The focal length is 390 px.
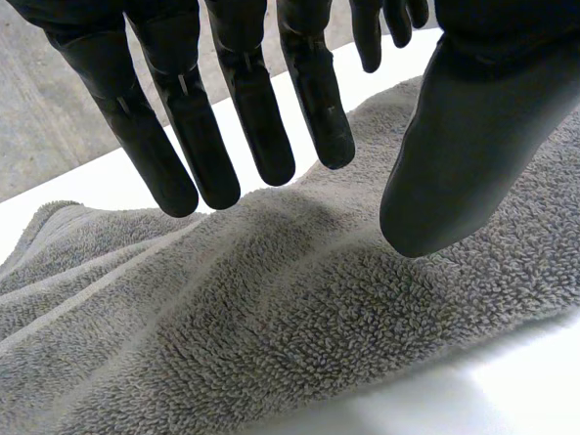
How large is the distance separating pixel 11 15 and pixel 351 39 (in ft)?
2.103

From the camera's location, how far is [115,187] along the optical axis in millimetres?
477

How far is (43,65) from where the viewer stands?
1.808ft

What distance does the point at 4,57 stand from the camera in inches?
20.62

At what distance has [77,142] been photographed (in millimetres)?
599

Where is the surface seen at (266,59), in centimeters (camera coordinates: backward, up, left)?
(-76.0, 31.2, 4.6)

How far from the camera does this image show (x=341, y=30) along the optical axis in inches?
33.69

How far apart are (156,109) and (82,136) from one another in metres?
0.125

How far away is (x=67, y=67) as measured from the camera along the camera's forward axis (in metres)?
0.569

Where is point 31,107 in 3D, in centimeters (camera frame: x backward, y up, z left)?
(-55.4, 15.8, 37.0)

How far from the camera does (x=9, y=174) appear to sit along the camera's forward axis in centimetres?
55.6

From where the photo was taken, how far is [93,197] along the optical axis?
1.524 ft

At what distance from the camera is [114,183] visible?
492 mm

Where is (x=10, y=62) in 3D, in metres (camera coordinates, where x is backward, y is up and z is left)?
(-0.528, 0.212, 0.381)

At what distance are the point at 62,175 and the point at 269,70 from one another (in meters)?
0.423
